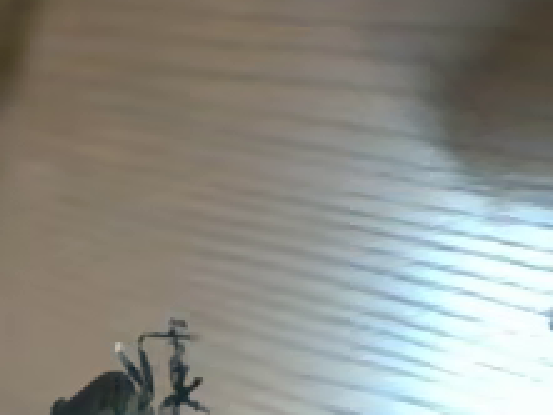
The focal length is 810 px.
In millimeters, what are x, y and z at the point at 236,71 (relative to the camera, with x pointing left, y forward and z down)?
(7, 147, -25)

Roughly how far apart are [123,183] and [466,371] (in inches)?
3.10

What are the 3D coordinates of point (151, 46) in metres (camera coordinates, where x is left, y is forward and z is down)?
(0.024, 0.156, -0.031)

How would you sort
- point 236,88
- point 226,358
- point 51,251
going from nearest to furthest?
point 236,88 → point 226,358 → point 51,251

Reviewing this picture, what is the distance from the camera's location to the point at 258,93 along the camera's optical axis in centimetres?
14.6

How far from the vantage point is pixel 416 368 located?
14.4 cm

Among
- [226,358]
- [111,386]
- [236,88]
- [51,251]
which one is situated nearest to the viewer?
[111,386]

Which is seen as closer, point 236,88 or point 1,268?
point 236,88

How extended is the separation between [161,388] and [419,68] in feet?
0.311

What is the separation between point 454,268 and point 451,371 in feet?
0.062

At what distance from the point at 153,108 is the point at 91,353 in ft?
0.208

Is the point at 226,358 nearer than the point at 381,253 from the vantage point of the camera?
No

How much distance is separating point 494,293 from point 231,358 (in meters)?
0.060

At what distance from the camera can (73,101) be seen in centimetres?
17.2

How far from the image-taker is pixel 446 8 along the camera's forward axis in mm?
122

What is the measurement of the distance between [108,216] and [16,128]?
0.031 meters

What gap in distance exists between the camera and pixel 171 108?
0.158m

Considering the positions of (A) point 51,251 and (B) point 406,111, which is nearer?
(B) point 406,111

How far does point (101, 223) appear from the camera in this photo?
178 mm

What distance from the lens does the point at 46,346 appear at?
0.657 ft

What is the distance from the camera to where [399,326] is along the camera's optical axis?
0.144 meters

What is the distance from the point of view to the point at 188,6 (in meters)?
0.149

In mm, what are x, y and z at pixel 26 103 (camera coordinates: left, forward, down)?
(54, 180, -23)
